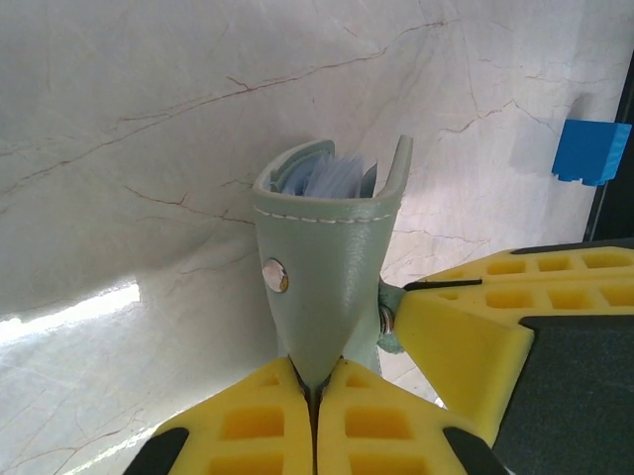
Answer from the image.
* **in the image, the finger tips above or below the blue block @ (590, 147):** below
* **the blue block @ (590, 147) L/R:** right
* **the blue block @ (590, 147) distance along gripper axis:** 19.5 cm
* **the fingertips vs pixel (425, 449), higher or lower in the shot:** higher
